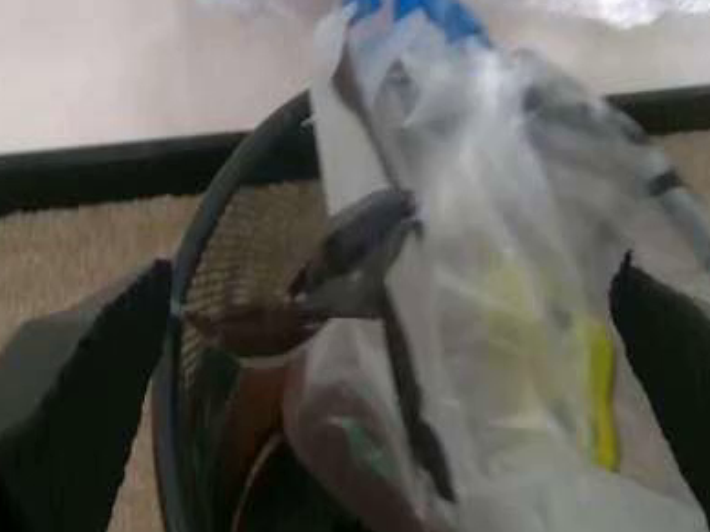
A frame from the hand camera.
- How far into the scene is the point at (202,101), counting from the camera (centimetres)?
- about 46.0 centimetres
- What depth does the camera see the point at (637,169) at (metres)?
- about 0.256 metres
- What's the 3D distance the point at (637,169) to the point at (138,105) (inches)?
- about 13.6 inches
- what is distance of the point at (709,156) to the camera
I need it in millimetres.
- about 685 millimetres
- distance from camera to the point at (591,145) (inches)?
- about 10.2 inches
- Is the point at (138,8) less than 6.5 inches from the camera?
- no
